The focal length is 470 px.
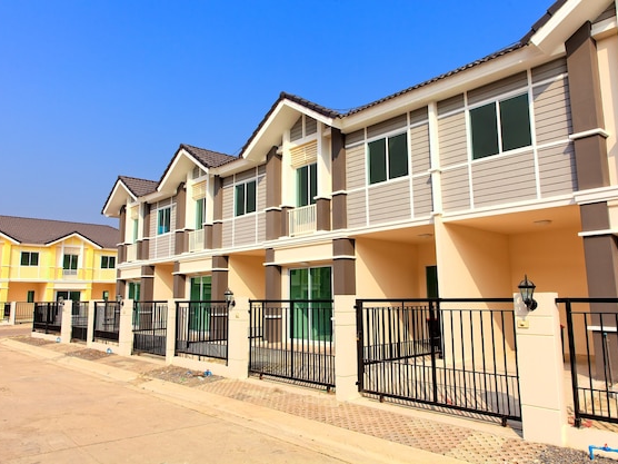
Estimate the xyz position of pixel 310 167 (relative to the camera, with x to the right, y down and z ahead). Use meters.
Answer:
(0.06, -2.26, 16.42)

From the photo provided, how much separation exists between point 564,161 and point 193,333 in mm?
10061

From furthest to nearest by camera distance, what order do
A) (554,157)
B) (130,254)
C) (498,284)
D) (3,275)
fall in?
(3,275) > (130,254) > (498,284) > (554,157)

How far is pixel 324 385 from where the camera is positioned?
8.92 metres

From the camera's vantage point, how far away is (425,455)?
542 centimetres

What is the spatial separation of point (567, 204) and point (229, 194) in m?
13.3

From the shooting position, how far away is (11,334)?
26.6m

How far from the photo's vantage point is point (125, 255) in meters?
27.2

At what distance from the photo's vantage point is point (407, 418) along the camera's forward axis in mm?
6948

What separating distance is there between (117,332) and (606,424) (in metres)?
14.8

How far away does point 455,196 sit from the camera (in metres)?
12.2

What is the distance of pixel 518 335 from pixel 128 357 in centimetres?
1236

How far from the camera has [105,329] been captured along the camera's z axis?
17.2 meters

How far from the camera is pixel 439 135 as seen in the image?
12.7 m

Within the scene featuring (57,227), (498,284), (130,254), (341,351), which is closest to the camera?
(341,351)

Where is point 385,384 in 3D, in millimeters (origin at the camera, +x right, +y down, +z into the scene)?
(1377, 2751, 8461)

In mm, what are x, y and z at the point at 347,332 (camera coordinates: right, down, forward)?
(692, 1804, 8453)

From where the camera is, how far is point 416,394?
784 centimetres

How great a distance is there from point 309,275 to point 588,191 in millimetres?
9059

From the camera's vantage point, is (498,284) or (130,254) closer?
(498,284)

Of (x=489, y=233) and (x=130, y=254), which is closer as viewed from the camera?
(x=489, y=233)

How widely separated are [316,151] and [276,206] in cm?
251
